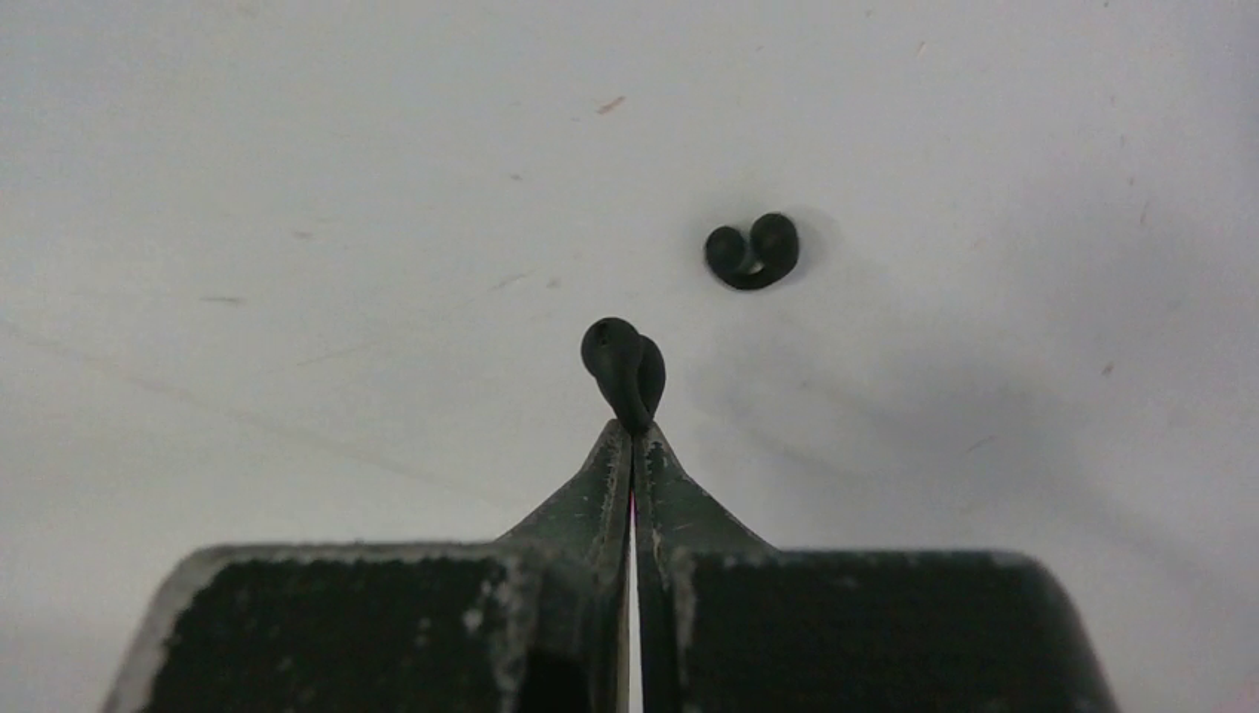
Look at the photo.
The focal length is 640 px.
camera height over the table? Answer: 17.5 centimetres
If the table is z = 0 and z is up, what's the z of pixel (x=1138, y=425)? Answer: 0.0 centimetres
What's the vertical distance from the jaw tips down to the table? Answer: 4.7 centimetres
